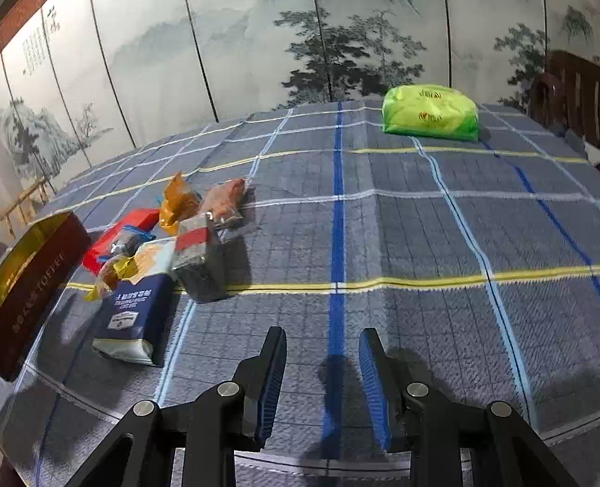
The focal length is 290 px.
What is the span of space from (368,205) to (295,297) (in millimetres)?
111

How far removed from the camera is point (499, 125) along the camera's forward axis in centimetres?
37.4

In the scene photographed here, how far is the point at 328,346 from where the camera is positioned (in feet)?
0.49

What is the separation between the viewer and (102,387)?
14.7cm

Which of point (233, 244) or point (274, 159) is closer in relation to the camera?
point (233, 244)

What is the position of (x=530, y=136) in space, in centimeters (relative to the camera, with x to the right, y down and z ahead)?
(37.4, -18.7, 33.1)

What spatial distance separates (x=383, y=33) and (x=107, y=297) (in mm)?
1117

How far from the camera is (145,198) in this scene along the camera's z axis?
366 millimetres

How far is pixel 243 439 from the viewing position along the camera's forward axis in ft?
0.19

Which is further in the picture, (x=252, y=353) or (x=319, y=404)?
(x=252, y=353)

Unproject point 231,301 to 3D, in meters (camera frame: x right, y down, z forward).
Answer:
(-0.047, 0.039, 0.189)

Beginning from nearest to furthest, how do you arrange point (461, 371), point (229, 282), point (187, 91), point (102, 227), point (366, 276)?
point (461, 371), point (366, 276), point (229, 282), point (102, 227), point (187, 91)

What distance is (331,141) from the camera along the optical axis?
37.7cm

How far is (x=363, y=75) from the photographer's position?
0.92 m

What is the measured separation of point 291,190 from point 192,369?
0.20 m

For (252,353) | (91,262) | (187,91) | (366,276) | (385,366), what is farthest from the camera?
(187,91)

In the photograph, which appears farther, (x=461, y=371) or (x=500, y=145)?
(x=500, y=145)

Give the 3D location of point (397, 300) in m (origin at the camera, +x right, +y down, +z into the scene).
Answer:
(0.058, 0.034, 0.163)

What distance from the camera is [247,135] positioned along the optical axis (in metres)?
0.48

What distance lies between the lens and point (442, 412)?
0.190ft

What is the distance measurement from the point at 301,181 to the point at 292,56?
2.881ft

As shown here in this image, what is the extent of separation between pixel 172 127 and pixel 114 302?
121.9 centimetres

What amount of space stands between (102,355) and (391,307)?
20.7 cm
